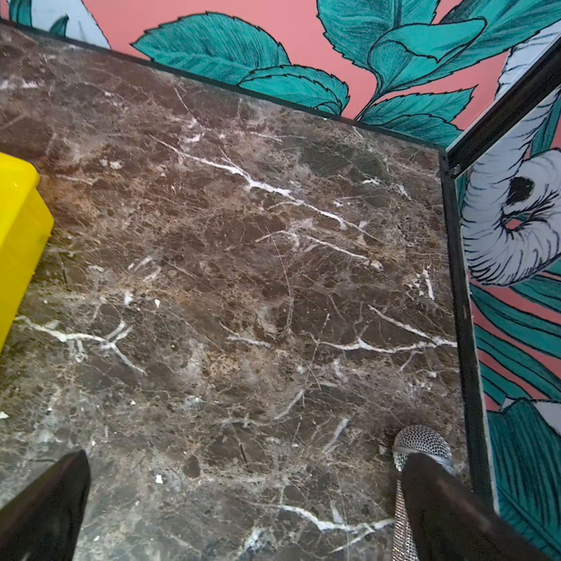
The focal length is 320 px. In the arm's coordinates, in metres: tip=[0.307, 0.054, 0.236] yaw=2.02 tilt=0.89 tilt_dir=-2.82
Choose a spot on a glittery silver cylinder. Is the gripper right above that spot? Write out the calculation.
Glittery silver cylinder: at (422, 440)
Where the gripper would land: (201, 448)
Offset right in the image: about 0.202 m
Offset up in the image: about 0.006 m
Image right, in the arm's axes = (cos(yaw), sin(yaw)) = (cos(2.02), sin(2.02)) = (-0.434, 0.901)
Image up, in the arm's axes = (-sin(yaw), cos(yaw)) = (-0.901, -0.434)
Move = offset right * image right + offset up * image up = 0.202 * (-0.434, 0.901) + 0.006 * (-0.901, -0.434) = (-0.093, 0.179) m
Goal = tip + move = (0.307, 0.054) + (-0.093, 0.179) = (0.214, 0.233) m
Distance to move = sqrt((-0.093)^2 + 0.179^2) = 0.202 m
Lined up (within 0.02 m)? 0.202 >= 0.02, so no
